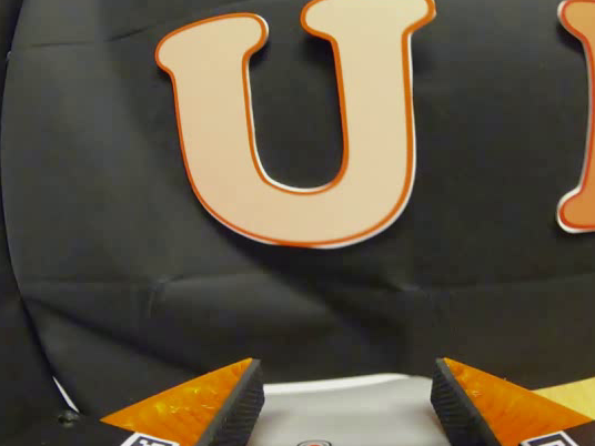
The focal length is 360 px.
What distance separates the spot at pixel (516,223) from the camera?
34.5 centimeters

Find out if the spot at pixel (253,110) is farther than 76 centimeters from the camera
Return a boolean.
false

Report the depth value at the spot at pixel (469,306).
39.7 centimeters

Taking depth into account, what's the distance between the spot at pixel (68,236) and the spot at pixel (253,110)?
36.8 centimeters

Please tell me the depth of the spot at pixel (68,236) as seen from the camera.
47.2 centimeters

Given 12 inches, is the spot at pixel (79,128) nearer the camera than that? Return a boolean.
false

